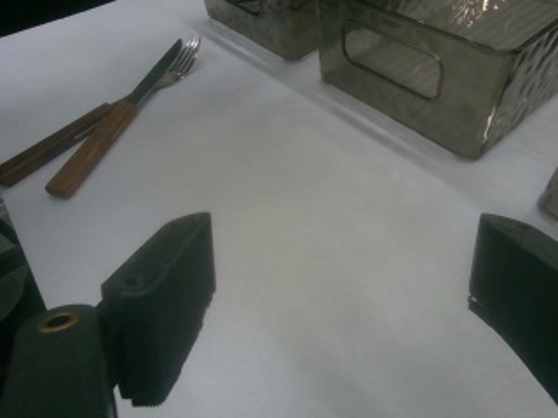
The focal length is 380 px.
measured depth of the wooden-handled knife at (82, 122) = 30.9cm
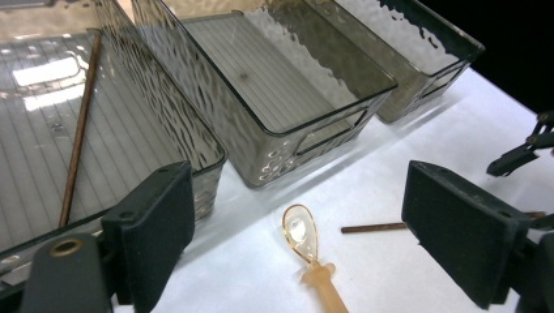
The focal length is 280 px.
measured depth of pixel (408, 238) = 25.8cm
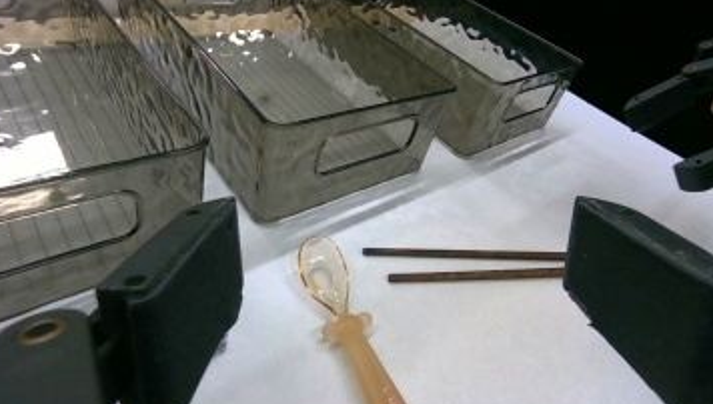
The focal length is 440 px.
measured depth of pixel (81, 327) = 6.2cm
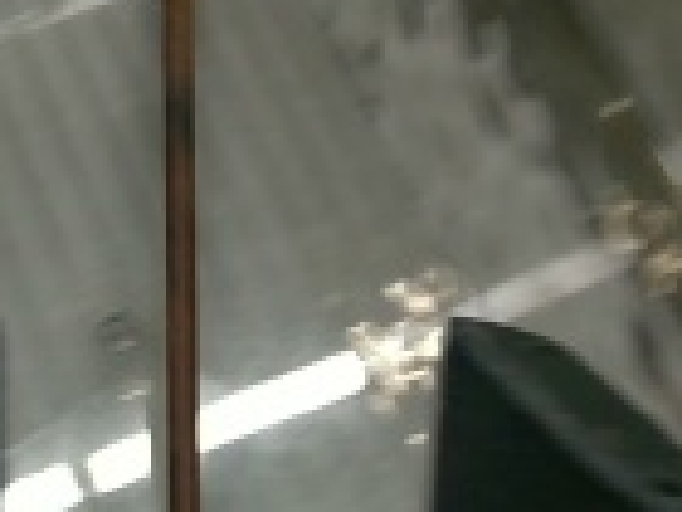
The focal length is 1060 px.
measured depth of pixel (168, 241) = 22.7cm
